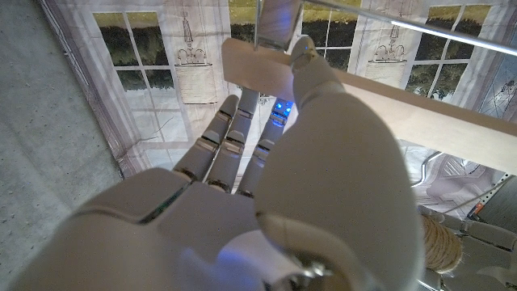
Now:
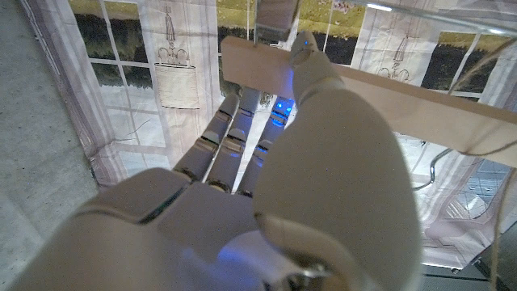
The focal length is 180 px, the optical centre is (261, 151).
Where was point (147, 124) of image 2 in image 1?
[170, 121]
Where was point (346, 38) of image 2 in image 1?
[347, 22]
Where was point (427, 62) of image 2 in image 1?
[420, 36]
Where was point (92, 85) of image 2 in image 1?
[118, 91]
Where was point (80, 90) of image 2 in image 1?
[107, 97]
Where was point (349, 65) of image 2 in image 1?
[350, 46]
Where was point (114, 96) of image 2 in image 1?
[138, 99]
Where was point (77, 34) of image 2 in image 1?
[103, 45]
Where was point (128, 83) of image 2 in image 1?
[151, 86]
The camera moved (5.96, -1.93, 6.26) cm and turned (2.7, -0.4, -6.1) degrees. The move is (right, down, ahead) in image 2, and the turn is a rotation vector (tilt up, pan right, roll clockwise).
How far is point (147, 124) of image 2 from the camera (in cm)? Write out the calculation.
Same point in image 1: (170, 121)
Lens distortion: small
Without the rotation = (170, 121) rotated by (-2.7, 0.4, 6.1) degrees = (175, 120)
Shift in x = 175 - 147 = 28 px
Pixels from centre = 175 - 261 = -86 px
Depth = (focal length * move right - pixels from centre * move ahead) / shift = (180 * 5.96 - (-86) * 6.26) / 28 = (1072.8 - (-538.36)) / 28 = 1611.16 / 28 = 57.5 cm
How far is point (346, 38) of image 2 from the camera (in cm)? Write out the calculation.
Same point in image 1: (347, 22)
Lens distortion: small, but non-square pixels can throw off triangulation
Depth by eye: about 43.4 cm
